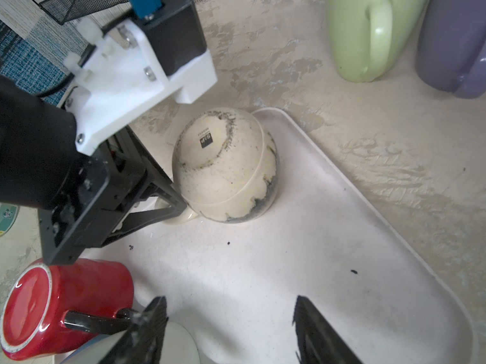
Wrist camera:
In the plane at right angles to the fingers, the tool must move to align with the purple mug seen at (480, 37) by 18.0cm right and 10.8cm up.
Straight-line range from the fingertips to the handle seen at (484, 65): 21.5cm.
The alignment correction needed for the green mug seen at (371, 27) in the gripper's own frame is 10.7cm right and 11.6cm up.
Along where the gripper points, the separation between its tips and the green mug seen at (371, 27) is 13.1cm.
The remaining forward travel before the fingers are even with the purple mug seen at (480, 37) is 11.9cm.
